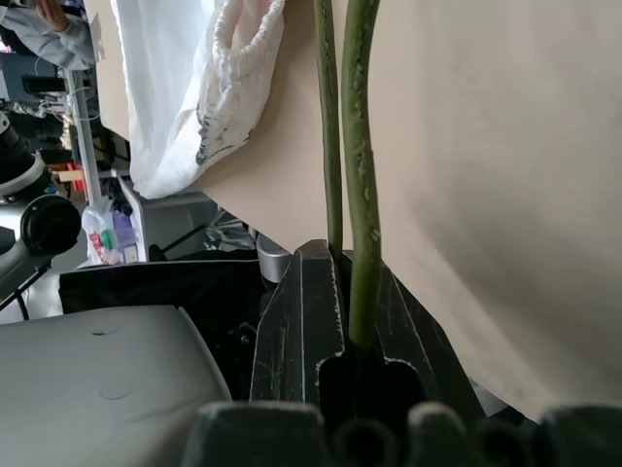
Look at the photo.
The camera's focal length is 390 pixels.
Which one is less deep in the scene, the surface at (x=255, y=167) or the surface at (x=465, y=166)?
surface at (x=465, y=166)

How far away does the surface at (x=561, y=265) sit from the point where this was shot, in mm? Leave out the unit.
93

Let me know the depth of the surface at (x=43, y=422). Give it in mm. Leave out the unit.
204

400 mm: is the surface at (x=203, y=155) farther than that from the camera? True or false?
False.

